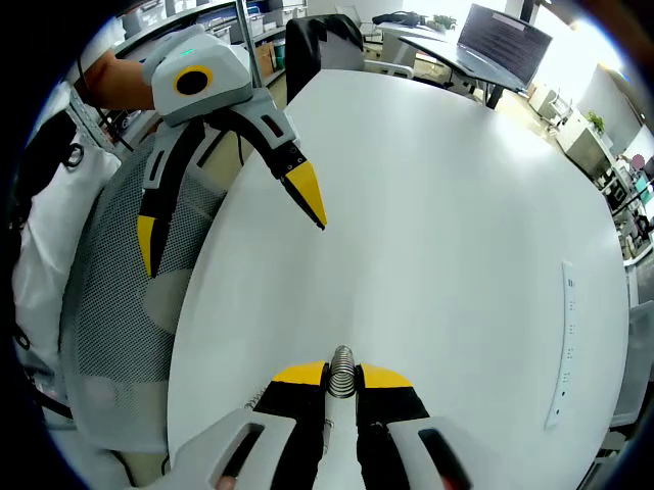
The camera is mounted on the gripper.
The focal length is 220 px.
the surface at x=245, y=179 or the surface at x=236, y=328 in front	The surface at x=236, y=328
the surface at x=360, y=272 range from camera	0.234 meters
the surface at x=330, y=78 depth estimate	0.396 meters
direct distance the surface at x=274, y=298–the surface at x=236, y=328	0.057 meters
the surface at x=237, y=347 camera range	0.208 meters
front-most of the surface at x=274, y=298, the surface at x=440, y=130	The surface at x=274, y=298
straight-line distance the surface at x=245, y=179 to the surface at x=440, y=130	0.355 meters
